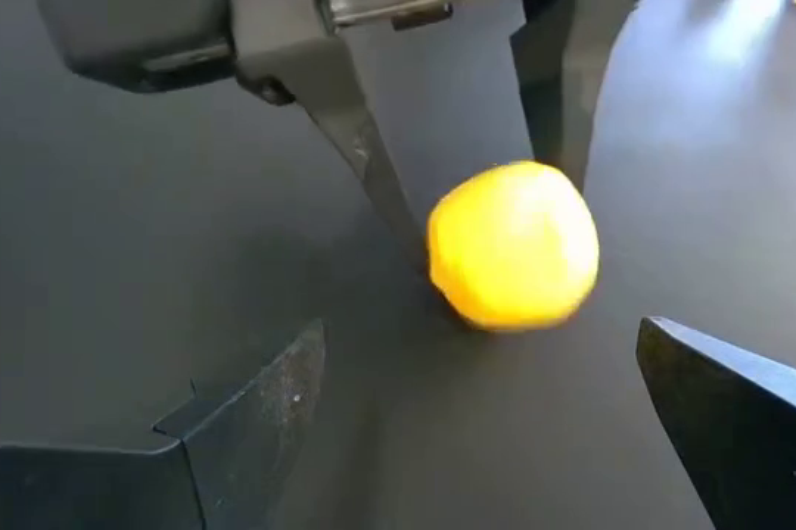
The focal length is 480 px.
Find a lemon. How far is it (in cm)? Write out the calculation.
Location: (512, 245)
Opposite edges: (427, 253), (598, 238)
Size in the image = √((598 − 427)² + (253 − 238)²) = 172 px
True size ≈ 4.9 cm
Distance = focal length × true size / size in the image = 480 × 4.9 / 172 = 13.7 cm
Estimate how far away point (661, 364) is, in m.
0.098
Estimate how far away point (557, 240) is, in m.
0.130
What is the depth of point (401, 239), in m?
0.155
